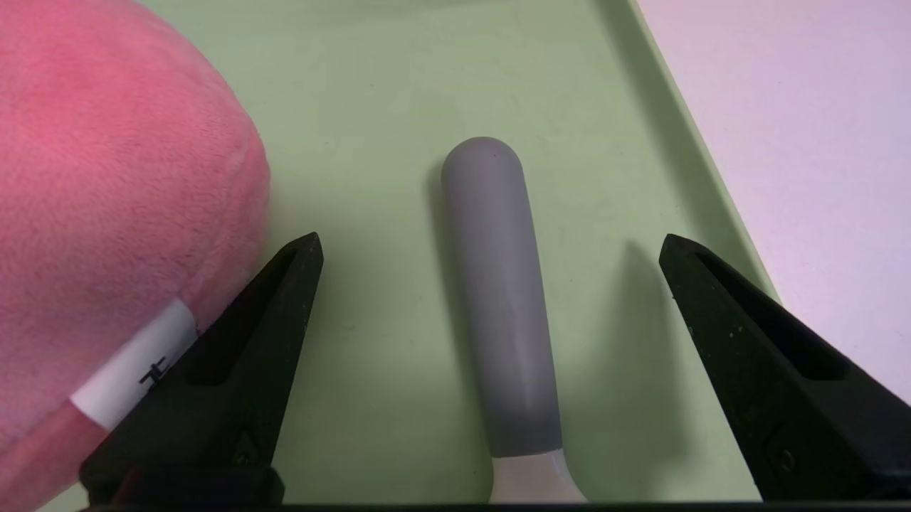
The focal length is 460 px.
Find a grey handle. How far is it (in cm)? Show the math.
Position in the image: (497, 299)
Opposite edges: (474, 138), (530, 455)
Apparent size = √((530 − 474)² + (455 − 138)²) = 322 px
Physical size ≈ 8.4 cm
Depth = focal length × physical size ÷ apparent size = 460 × 8.4 ÷ 322 = 12.0 cm
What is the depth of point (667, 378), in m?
0.126
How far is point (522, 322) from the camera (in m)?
0.115
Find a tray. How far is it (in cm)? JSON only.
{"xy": [370, 107], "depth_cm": 15.8}
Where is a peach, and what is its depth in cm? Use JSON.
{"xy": [107, 178], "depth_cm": 7.0}
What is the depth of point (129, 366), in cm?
7.1
